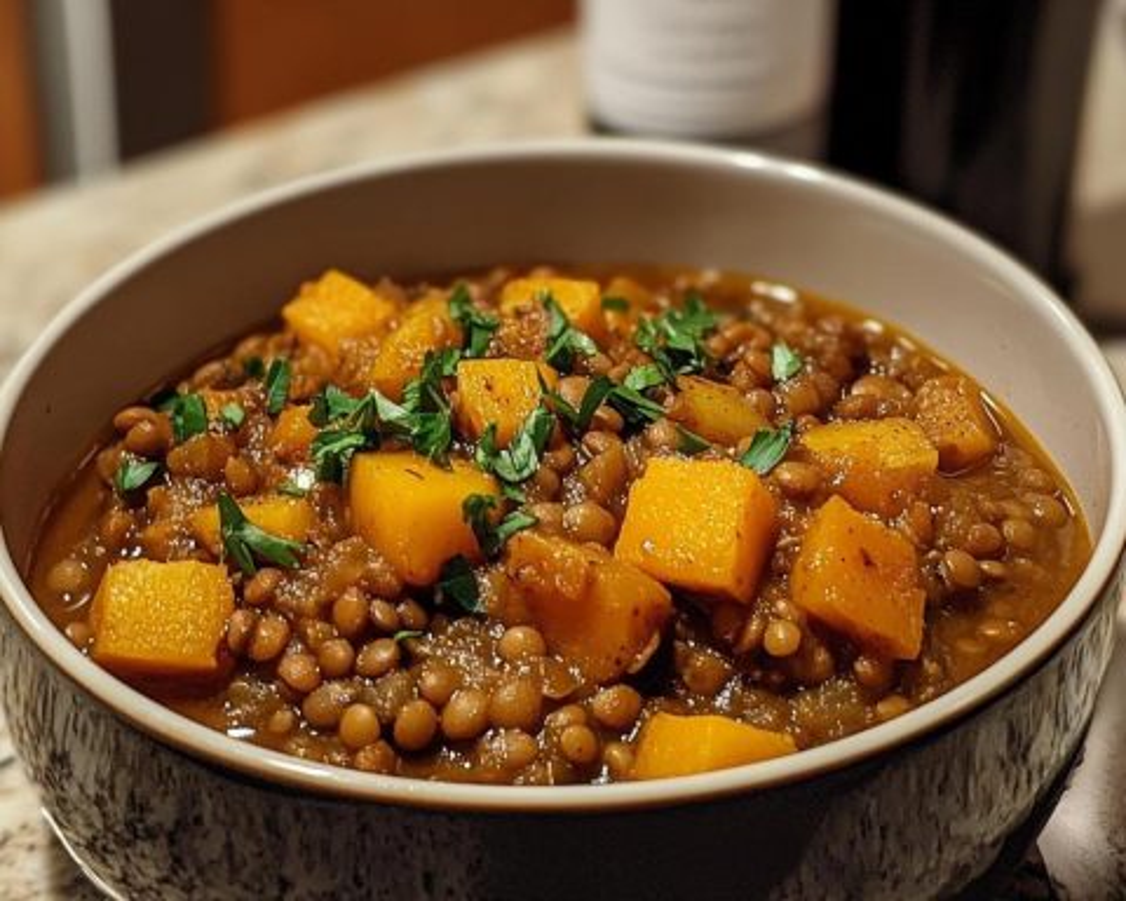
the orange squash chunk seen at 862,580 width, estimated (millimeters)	18
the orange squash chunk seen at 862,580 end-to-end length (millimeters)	26
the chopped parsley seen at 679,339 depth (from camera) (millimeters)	449
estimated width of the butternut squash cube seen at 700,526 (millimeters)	23
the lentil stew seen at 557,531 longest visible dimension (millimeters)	162
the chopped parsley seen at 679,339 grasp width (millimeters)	13
